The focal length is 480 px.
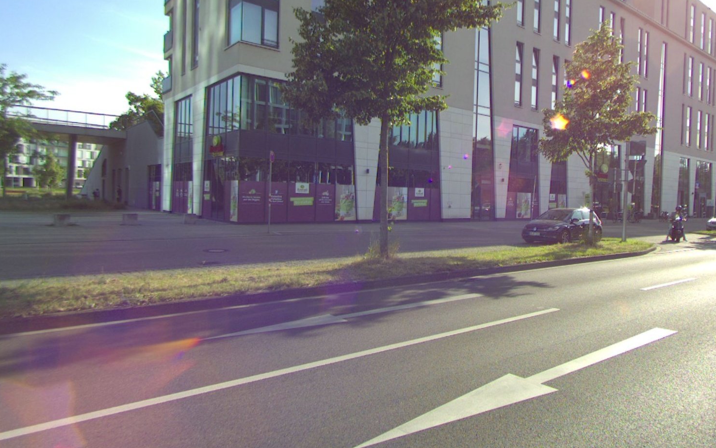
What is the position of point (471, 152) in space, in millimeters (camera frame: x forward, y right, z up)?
(31514, 7573, 4562)

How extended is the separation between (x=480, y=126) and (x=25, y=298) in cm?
3175

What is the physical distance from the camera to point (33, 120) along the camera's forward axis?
125 ft

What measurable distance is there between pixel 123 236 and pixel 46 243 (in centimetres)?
242

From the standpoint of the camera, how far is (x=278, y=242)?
1676 cm

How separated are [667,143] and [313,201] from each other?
44.3m

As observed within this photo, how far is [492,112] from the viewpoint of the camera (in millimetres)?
32685

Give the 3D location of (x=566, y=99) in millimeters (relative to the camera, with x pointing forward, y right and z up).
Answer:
(17067, 7658, 4405)

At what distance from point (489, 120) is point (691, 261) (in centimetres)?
2184

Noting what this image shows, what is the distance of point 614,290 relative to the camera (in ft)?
27.9

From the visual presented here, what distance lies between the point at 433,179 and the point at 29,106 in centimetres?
3129

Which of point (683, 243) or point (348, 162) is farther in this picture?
point (348, 162)

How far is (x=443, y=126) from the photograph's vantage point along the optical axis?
29.8m

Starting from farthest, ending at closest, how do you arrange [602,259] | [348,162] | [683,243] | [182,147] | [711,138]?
[711,138] > [182,147] > [348,162] > [683,243] > [602,259]

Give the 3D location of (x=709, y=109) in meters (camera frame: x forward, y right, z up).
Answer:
(56.67, 43.63, 13.66)

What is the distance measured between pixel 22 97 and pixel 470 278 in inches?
1415

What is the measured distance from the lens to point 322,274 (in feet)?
29.0

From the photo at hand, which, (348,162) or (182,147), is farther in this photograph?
(182,147)

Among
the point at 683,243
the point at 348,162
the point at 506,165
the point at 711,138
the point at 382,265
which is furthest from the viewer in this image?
the point at 711,138

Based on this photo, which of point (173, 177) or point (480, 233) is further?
point (173, 177)

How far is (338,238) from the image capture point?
18540 millimetres

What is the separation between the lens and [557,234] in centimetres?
1819

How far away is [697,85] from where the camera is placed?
54097 millimetres
